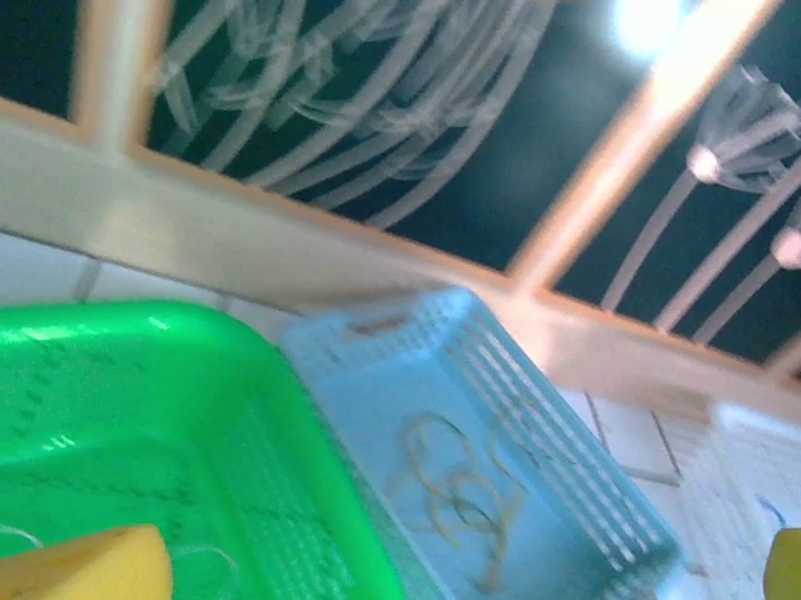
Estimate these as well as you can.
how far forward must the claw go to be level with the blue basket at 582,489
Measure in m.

0.332 m

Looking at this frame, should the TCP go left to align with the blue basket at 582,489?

Nope

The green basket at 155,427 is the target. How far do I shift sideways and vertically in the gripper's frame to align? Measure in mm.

Left 201 mm, down 158 mm

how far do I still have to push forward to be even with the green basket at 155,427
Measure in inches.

10.2 in

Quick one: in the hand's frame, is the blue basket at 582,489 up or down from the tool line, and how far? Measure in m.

Down 0.269 m

